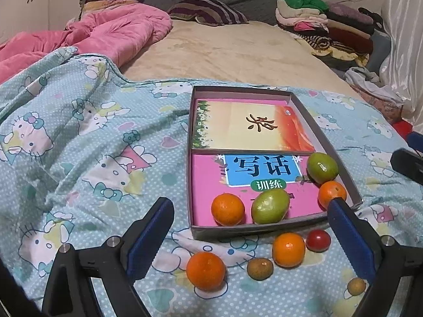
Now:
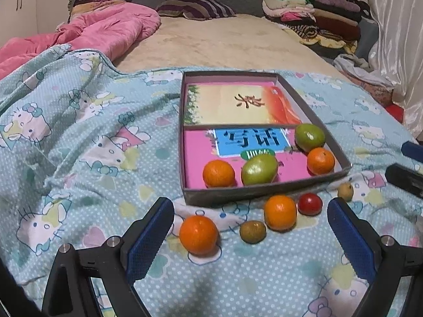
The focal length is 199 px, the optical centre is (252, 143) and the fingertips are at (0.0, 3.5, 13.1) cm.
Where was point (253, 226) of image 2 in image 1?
[261, 265]
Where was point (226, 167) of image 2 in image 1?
[236, 203]
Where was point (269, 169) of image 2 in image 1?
[280, 207]
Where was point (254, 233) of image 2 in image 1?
[261, 272]
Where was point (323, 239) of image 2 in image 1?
[328, 275]
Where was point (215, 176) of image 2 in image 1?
[224, 213]
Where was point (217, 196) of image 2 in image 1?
[226, 233]
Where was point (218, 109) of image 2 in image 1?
[228, 130]
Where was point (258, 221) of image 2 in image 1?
[266, 258]
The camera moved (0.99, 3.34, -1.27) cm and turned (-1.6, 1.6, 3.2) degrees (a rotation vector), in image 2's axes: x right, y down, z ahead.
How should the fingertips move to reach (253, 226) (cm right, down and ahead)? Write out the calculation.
Same point in image 1: (261, 265)
Lens distortion: too large to triangulate
Depth by eye ≈ 19.0 cm
Right of the camera ≈ 0.1 cm
Down from the camera ≈ 8.4 cm
Offset = (right, down, depth) − fingertips = (0.1, 8.4, 19.0) − (0.0, 3.5, 13.1) = (0.1, 4.9, 5.9) cm
Would the fingertips close on that exact spot? no
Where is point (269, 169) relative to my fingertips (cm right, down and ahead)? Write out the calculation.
Same point in image 1: (280, 207)
Lens distortion: too large to triangulate
Depth by eye ≈ 22.7 cm
Right of the camera = (x − centre x) × depth ÷ focal length = (269 − 252) × 22.7 ÷ 199 = 1.9 cm
Down from the camera = (y − centre y) × depth ÷ focal length = (169 − 143) × 22.7 ÷ 199 = 3.0 cm
Offset = (right, down, depth) − fingertips = (1.9, 3.0, 22.7) − (0.0, 3.5, 13.1) = (1.9, -0.5, 9.6) cm
Would the fingertips close on that exact spot? no
